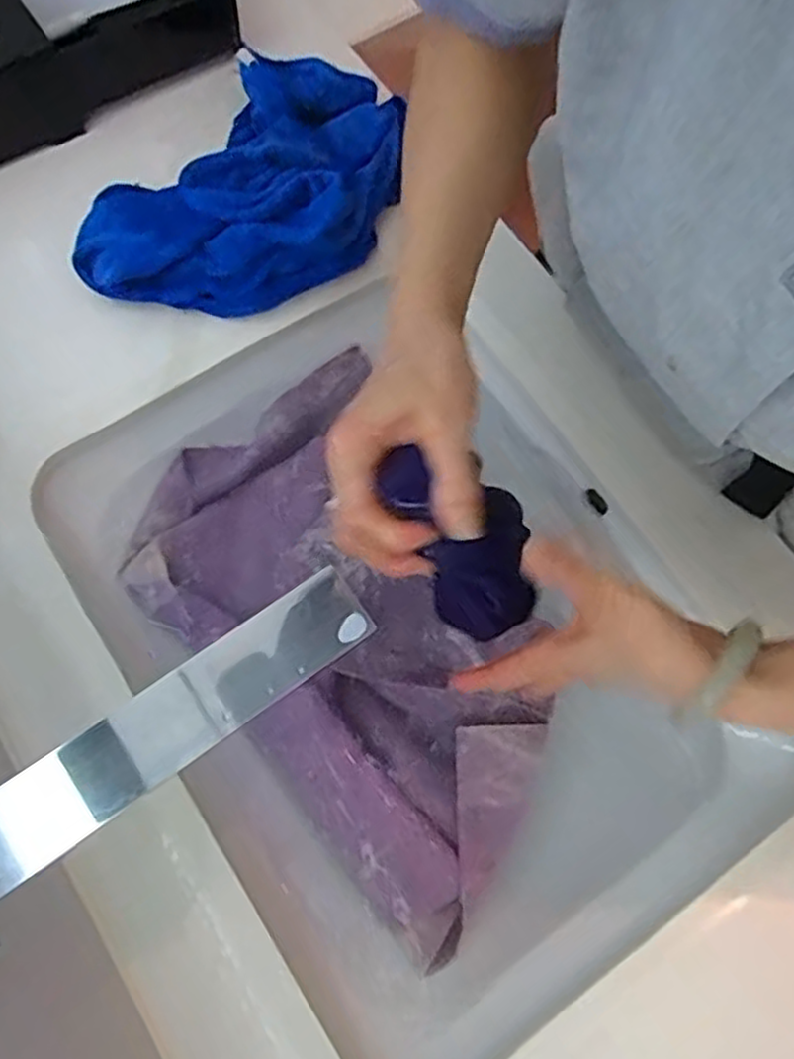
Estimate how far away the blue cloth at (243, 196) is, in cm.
53.3
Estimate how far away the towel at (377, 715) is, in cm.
50.8
